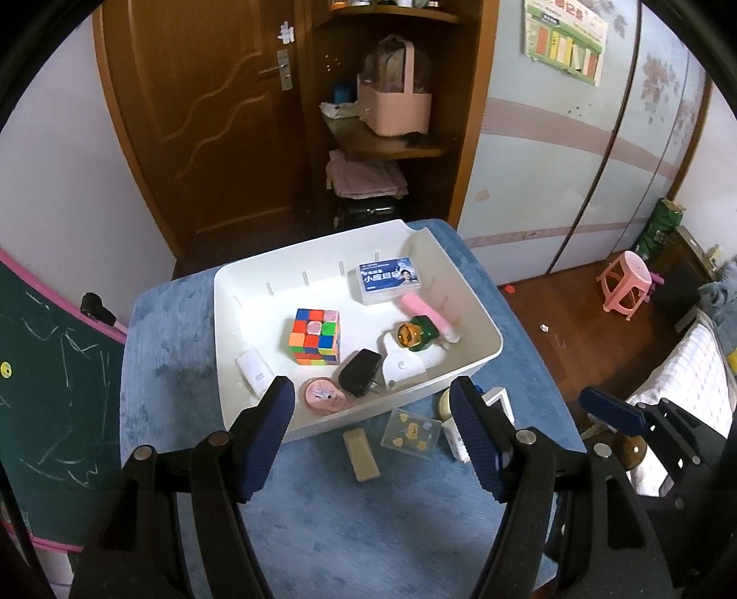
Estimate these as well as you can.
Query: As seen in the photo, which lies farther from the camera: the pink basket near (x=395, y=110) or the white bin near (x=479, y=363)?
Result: the pink basket
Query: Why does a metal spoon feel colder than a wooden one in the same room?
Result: Metal conducts heat away from your hand faster than wood does.
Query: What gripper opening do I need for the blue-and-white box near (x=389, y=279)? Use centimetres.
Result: 6.1cm
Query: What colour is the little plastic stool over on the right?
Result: Pink
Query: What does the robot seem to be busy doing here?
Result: It seems to be sorting small items between the table and a white bin.
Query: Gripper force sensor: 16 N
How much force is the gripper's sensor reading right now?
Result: The gripper force sensor reads 16 N.
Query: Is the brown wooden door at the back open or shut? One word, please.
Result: Shut
